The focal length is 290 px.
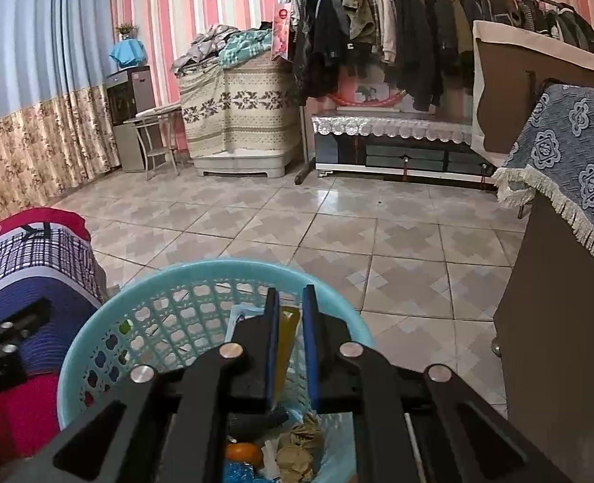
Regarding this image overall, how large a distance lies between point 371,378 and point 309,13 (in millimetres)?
1745

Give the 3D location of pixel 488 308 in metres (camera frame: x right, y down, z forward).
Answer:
(0.633, 0.233, 0.791)

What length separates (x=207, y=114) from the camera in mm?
1756

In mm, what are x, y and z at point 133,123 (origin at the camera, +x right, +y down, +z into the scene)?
(-1510, -1062, 2197)

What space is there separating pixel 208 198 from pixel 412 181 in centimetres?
127.8

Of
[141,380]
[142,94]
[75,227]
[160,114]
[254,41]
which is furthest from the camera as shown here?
[142,94]

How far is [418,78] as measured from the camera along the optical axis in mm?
1270

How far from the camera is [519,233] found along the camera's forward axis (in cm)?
112.6

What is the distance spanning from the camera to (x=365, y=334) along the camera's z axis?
7.73 inches

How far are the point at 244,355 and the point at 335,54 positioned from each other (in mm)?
1626

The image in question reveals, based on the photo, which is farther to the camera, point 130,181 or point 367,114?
point 130,181

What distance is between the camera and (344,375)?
0.242 ft

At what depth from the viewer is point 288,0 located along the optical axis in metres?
1.285

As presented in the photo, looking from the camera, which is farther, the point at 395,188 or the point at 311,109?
the point at 311,109

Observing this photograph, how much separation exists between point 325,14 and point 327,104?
0.701 meters

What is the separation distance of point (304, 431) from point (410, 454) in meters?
0.313

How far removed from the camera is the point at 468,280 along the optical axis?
92.2 cm

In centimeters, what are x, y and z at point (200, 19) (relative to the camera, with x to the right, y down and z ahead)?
(-80.7, -184.7, 180.3)

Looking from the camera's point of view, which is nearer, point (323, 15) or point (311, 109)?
point (323, 15)

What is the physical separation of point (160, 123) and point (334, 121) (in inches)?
63.56

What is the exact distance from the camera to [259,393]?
0.221 feet

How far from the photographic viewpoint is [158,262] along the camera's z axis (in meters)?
1.156

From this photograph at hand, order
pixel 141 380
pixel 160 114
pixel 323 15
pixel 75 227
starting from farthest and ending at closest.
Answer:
1. pixel 160 114
2. pixel 323 15
3. pixel 75 227
4. pixel 141 380
